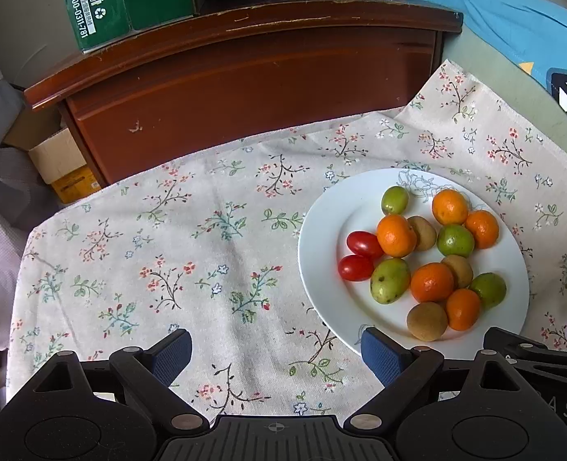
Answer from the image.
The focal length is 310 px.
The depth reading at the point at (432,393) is 7.7 cm.
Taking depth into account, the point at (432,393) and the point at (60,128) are 70.3 cm apart.
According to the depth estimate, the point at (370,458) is 4.4 cm from the camera.
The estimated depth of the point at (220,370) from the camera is 19.2 cm.
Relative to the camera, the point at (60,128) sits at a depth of 48.4 cm.
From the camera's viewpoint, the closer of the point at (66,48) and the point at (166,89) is the point at (166,89).
